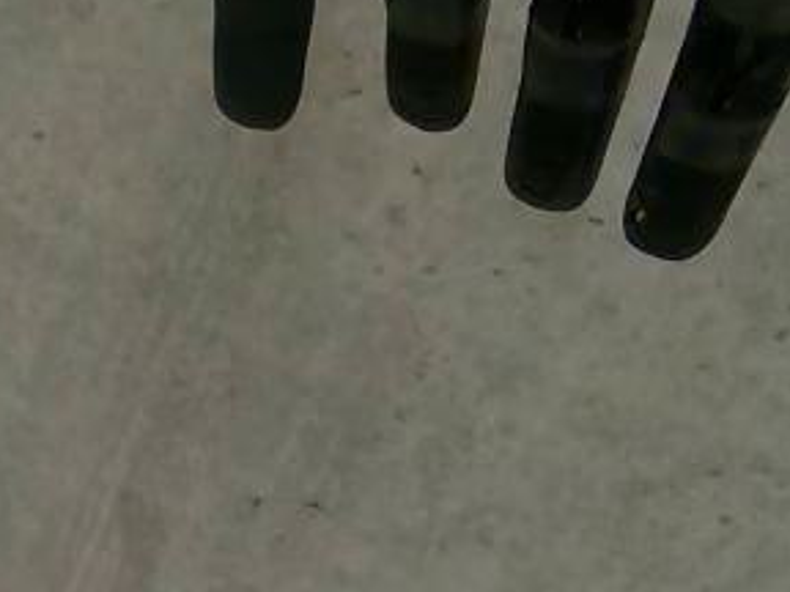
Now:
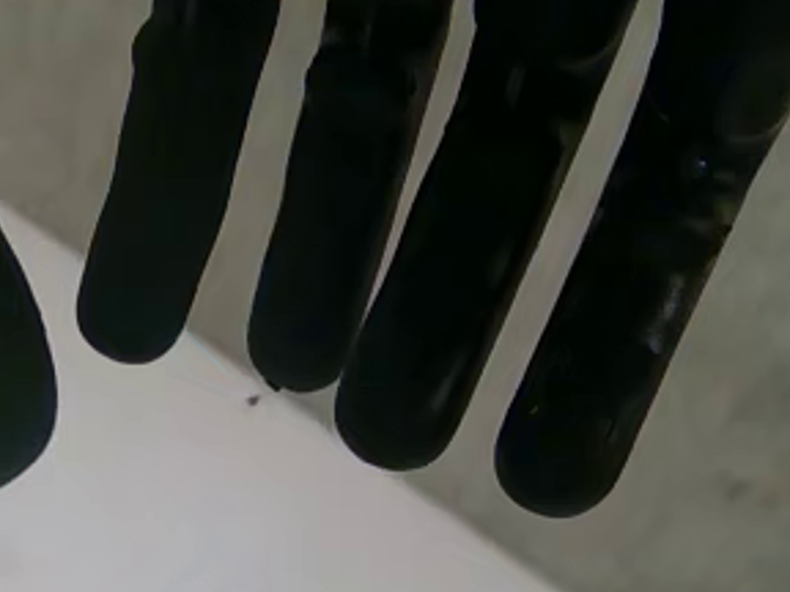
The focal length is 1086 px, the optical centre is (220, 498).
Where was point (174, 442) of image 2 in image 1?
out of view
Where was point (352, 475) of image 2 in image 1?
out of view
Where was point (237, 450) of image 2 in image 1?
out of view
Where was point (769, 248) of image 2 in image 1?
[676, 575]
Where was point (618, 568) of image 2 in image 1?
out of view
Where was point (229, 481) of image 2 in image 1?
out of view
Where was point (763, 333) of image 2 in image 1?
out of view
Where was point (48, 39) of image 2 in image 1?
out of view
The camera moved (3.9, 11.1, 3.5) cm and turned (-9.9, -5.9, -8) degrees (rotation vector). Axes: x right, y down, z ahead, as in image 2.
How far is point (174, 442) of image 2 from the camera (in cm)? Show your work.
In image 1: out of view, so can't triangulate
Estimated depth ≈ 55.1 cm
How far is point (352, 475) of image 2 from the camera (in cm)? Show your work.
In image 1: out of view, so can't triangulate
Estimated depth ≈ 64.0 cm
